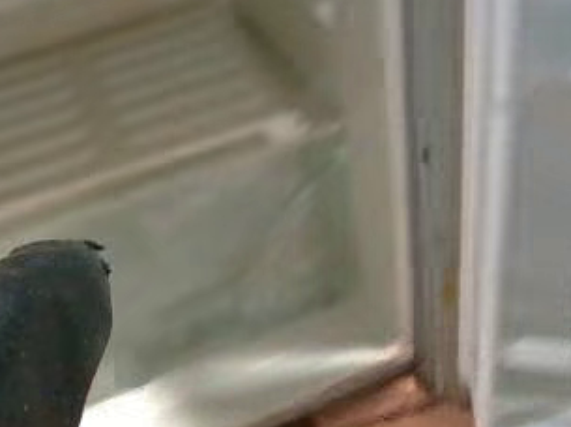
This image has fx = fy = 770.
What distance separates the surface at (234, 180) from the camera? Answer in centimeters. 65 centimeters.
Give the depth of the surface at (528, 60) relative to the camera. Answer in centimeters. 39 centimeters.
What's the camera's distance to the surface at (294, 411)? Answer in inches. 29 inches.
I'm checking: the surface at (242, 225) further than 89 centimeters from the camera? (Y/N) N.
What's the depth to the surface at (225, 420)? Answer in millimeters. 713 millimeters.
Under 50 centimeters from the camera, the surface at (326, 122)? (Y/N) N.
